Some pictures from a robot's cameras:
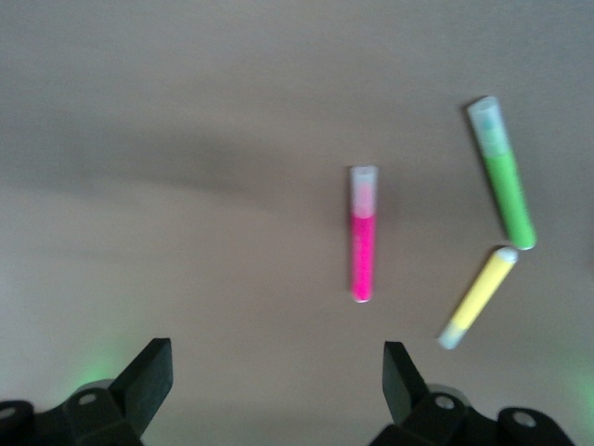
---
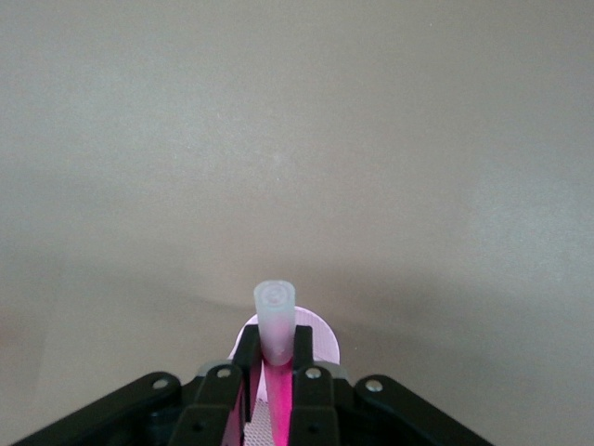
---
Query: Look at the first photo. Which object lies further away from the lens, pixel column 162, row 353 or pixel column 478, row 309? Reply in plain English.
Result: Of pixel column 162, row 353 and pixel column 478, row 309, the more remote from the camera is pixel column 478, row 309.
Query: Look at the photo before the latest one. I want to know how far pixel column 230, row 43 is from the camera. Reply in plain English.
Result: The image puts pixel column 230, row 43 at a depth of 0.195 metres.
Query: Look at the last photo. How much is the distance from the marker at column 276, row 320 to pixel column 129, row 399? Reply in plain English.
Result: The Euclidean distance from the marker at column 276, row 320 to pixel column 129, row 399 measures 0.058 metres.
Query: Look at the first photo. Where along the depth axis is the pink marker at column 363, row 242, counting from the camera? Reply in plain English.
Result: The depth of the pink marker at column 363, row 242 is 0.275 metres.
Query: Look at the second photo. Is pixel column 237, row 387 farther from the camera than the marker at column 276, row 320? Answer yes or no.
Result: No.
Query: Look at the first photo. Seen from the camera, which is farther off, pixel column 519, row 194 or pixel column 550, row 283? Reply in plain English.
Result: Of the two, pixel column 519, row 194 and pixel column 550, row 283, the farther is pixel column 550, row 283.
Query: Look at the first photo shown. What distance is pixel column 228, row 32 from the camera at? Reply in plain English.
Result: Pixel column 228, row 32 is at a depth of 0.192 metres.
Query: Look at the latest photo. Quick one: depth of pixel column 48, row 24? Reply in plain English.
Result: The camera is separated from pixel column 48, row 24 by 0.280 metres.
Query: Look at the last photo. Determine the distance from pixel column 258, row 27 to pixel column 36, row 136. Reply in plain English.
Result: The distance from pixel column 258, row 27 to pixel column 36, row 136 is 0.195 metres.
